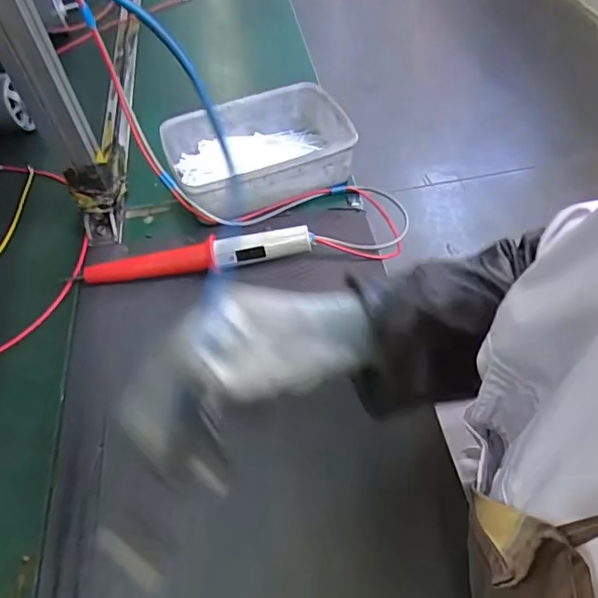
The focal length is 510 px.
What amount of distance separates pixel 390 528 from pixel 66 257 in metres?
0.460

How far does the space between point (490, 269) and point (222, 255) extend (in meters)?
0.284

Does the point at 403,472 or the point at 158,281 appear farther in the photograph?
the point at 158,281

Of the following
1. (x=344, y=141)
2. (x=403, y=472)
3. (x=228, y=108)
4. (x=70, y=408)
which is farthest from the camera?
(x=228, y=108)

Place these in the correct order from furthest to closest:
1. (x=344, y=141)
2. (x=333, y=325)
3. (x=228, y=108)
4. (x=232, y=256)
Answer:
(x=228, y=108) → (x=344, y=141) → (x=232, y=256) → (x=333, y=325)

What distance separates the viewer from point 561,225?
0.356m

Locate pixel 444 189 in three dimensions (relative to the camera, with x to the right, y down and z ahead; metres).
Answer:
(0.487, -0.365, 1.702)

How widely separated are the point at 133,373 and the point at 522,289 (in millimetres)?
364

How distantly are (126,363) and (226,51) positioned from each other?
1.115 meters

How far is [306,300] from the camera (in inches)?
12.67

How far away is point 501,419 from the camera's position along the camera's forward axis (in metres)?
0.318

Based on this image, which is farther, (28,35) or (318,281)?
(318,281)

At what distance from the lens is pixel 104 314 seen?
54.0cm

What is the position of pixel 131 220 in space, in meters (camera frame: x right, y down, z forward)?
(-0.210, -0.099, 0.642)

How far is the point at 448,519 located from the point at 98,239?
48.8 centimetres

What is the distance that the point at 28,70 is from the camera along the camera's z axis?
1.594 feet

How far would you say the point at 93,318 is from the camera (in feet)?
1.773

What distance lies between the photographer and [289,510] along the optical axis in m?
0.424

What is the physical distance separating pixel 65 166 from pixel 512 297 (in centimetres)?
50.5

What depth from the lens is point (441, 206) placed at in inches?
65.48

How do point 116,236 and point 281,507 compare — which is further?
point 116,236

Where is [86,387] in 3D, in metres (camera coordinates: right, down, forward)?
(-0.207, 0.086, 0.497)

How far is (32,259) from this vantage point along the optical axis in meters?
0.590
